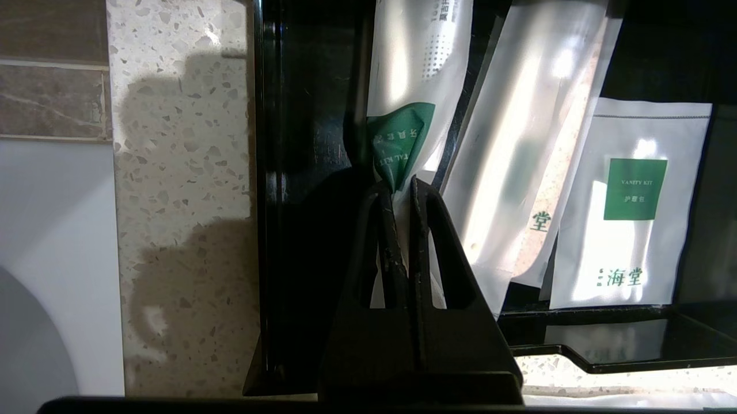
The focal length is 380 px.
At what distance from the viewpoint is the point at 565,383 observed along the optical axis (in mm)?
202

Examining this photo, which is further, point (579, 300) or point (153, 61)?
point (579, 300)

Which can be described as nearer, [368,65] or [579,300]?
[368,65]

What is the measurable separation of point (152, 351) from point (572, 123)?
0.689 feet

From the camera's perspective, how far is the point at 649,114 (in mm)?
165

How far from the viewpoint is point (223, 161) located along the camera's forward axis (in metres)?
0.162

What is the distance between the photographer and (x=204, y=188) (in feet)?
0.533

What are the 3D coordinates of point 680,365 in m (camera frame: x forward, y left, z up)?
(0.148, -0.125, -0.061)

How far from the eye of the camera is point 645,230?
0.172 meters

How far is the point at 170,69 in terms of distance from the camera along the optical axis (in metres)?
0.154

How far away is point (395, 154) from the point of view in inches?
5.72

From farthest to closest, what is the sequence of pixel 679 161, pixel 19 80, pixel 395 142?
pixel 19 80
pixel 679 161
pixel 395 142

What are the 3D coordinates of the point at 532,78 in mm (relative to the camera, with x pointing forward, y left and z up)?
(147, -66, 53)

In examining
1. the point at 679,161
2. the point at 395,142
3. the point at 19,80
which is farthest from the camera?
the point at 19,80

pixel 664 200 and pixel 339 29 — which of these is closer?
pixel 339 29

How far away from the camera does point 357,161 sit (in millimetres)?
158

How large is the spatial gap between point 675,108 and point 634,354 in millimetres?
109

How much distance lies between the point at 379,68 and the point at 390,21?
0.017m

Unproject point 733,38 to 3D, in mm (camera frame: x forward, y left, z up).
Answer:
(165, -162, 76)

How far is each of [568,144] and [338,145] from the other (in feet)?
0.322

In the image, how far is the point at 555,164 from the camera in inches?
6.35

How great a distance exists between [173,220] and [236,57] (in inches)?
2.94

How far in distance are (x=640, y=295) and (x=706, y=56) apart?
11.2 centimetres
